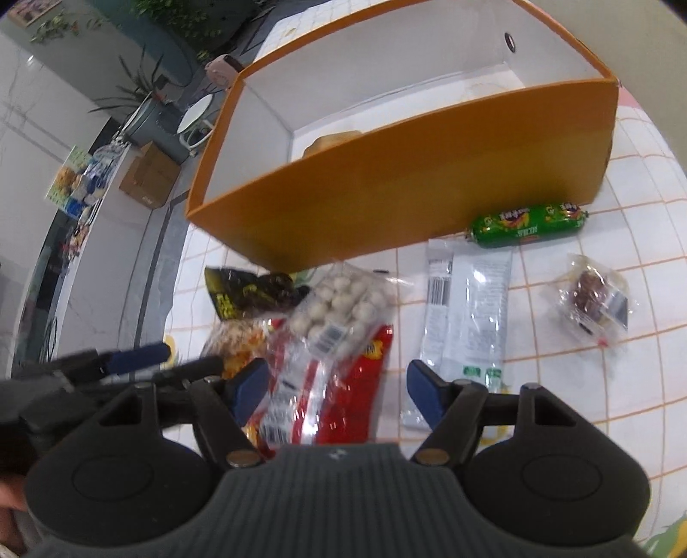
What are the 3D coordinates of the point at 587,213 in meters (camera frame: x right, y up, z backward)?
(0.175, 0.053, -0.173)

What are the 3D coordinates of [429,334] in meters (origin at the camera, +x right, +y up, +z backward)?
(0.059, -0.030, -0.205)

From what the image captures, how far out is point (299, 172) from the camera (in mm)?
174

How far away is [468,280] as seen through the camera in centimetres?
20.4

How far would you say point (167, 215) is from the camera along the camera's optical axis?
1367mm

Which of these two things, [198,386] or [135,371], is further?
[135,371]

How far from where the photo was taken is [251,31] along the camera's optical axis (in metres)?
2.260

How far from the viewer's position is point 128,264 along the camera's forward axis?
1350 millimetres

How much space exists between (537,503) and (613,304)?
14.5 centimetres

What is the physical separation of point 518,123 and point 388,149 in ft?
0.237

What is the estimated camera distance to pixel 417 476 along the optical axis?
49mm

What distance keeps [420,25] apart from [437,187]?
21.3 cm

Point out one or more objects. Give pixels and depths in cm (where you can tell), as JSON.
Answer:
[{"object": "red packet", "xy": [360, 386], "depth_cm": 20.5}, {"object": "small dark candy", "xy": [592, 295], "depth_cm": 13.8}, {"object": "white-ball bag", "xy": [338, 309], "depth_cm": 22.0}, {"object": "open orange box", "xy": [386, 189], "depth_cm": 18.6}, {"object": "clear white wrapper", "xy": [467, 317]}, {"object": "green sausage stick", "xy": [528, 219], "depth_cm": 18.5}]

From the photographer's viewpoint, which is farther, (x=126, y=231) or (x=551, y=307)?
(x=126, y=231)

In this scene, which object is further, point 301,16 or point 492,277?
point 301,16

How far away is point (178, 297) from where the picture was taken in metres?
0.372

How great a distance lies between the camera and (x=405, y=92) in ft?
1.027

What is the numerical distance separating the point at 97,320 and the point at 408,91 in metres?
1.499
